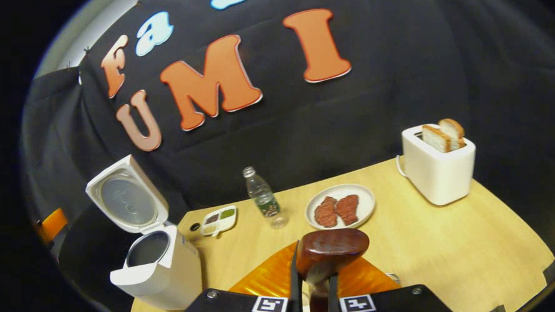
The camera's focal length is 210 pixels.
Question: How far is the spot at pixel (242, 160) from me, looking through this camera in inches? Return JSON.
Answer: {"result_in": 31.9}

Question: What's the distance to the spot at pixel (346, 99) from the camera position in inches? Return JSON.
Answer: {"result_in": 24.9}

Question: Tell me the distance from the viewpoint to the spot at pixel (454, 81). Use inches. Return JSON.
Answer: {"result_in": 19.6}

Question: What is the depth value of the spot at pixel (331, 58) in inches? Return JSON.
Answer: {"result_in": 22.5}

Question: What depth does the camera see the spot at pixel (459, 103) at in inches? Return JSON.
Answer: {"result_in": 21.0}

